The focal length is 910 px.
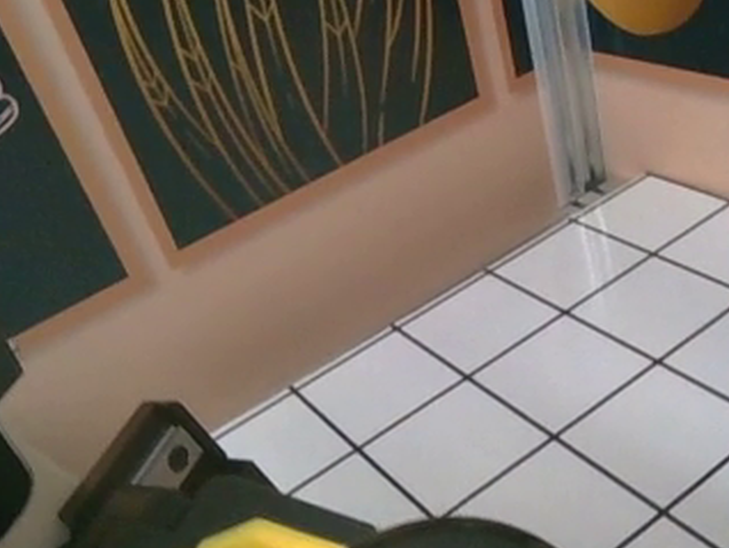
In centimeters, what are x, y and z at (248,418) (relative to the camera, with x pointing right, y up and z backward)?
(-8.9, -11.3, -71.3)

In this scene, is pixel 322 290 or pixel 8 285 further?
pixel 322 290

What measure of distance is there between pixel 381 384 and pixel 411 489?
0.120 m

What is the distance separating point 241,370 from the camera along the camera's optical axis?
0.786 meters

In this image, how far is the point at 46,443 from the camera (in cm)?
71.8

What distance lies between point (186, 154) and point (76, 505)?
0.547 meters

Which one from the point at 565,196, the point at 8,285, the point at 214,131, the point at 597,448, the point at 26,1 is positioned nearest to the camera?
the point at 597,448

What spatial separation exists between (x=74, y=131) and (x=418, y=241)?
0.318 metres

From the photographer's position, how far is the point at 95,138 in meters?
0.678

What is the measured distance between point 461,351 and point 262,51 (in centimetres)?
27.8

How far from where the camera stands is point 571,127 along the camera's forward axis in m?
0.887

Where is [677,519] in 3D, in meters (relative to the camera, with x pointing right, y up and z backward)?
(0.184, -0.144, -0.508)

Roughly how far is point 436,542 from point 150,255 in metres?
0.617

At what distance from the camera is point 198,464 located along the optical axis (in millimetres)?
212

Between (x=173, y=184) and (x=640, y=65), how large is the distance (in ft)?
1.369

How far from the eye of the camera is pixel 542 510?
0.546 m

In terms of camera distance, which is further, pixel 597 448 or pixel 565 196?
pixel 565 196

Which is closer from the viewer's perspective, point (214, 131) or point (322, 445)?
point (322, 445)

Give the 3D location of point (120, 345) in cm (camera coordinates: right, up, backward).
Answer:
(-18.9, -5.7, -72.9)

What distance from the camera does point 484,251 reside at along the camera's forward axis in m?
0.893

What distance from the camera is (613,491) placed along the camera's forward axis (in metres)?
0.541

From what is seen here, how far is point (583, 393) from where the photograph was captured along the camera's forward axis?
625 millimetres

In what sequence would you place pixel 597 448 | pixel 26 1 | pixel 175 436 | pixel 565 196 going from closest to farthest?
pixel 175 436
pixel 597 448
pixel 26 1
pixel 565 196
